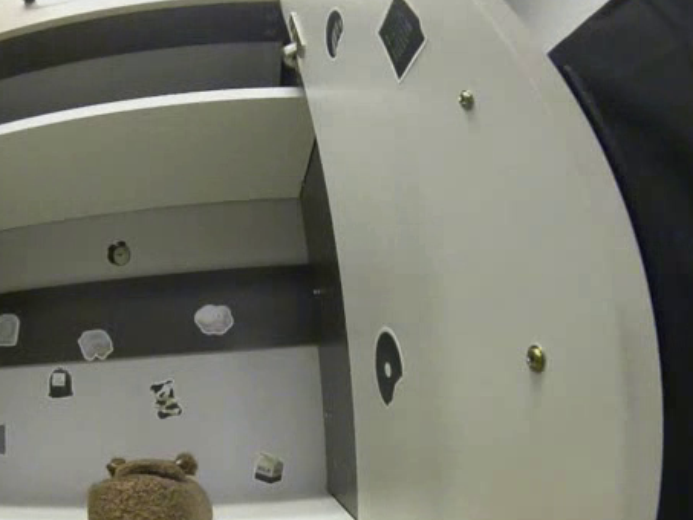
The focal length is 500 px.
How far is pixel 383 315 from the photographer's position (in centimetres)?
26.8

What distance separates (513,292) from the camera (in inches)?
5.79

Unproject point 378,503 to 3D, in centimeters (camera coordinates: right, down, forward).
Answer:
(2.7, 16.1, 26.0)

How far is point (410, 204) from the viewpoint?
0.226 metres

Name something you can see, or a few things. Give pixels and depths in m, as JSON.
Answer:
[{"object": "cabinet", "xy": [115, 153], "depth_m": 0.472}]

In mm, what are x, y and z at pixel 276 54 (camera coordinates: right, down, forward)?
(-66, -302, 574)

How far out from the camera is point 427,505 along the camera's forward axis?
0.194 m

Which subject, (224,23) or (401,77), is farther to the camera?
(224,23)

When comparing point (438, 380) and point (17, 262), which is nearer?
point (438, 380)

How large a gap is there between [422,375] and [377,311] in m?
0.073

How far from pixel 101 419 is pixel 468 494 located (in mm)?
543

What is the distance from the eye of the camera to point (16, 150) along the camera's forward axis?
404 mm

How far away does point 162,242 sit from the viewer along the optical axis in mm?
638

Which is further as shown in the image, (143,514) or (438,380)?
(143,514)

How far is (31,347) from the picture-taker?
1.798 feet

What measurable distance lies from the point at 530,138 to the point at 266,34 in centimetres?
49.9

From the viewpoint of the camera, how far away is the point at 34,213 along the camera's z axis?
1.844 feet

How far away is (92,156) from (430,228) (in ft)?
1.344
